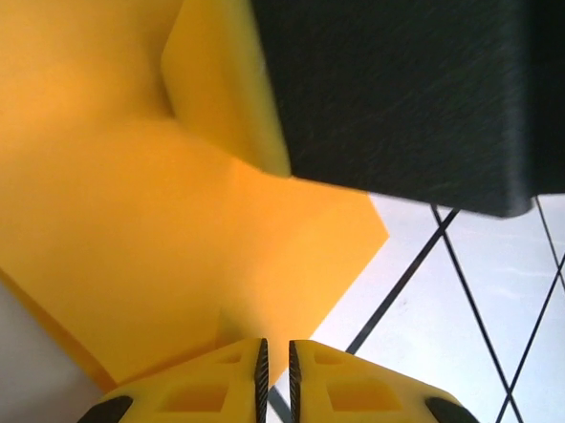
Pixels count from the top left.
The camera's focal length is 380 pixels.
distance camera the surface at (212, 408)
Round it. 7 cm
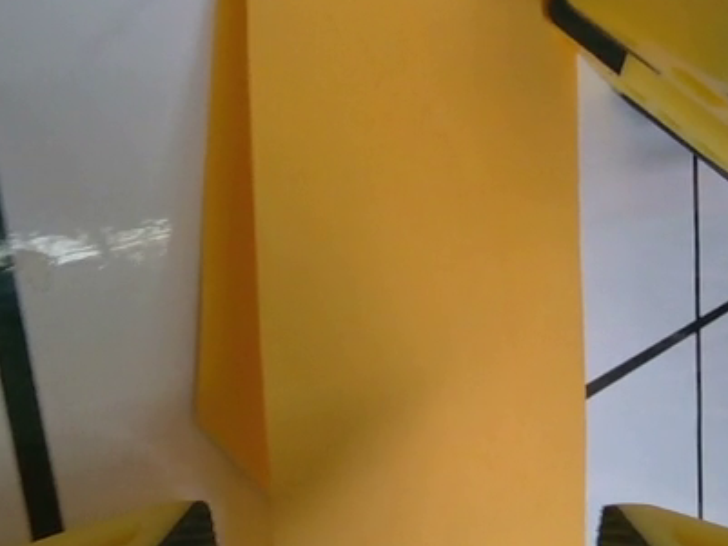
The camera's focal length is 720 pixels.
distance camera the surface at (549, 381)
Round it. 17 cm
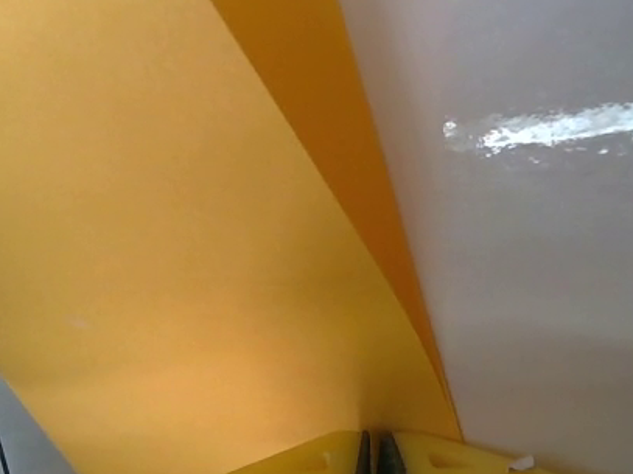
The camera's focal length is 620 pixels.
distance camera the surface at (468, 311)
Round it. 8 cm
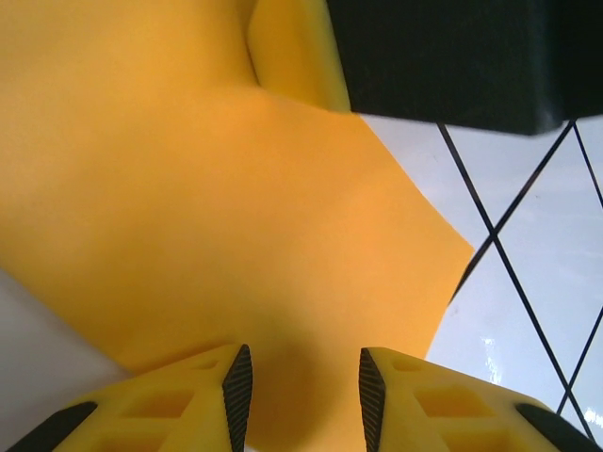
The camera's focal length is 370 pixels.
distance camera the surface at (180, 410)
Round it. 7 cm
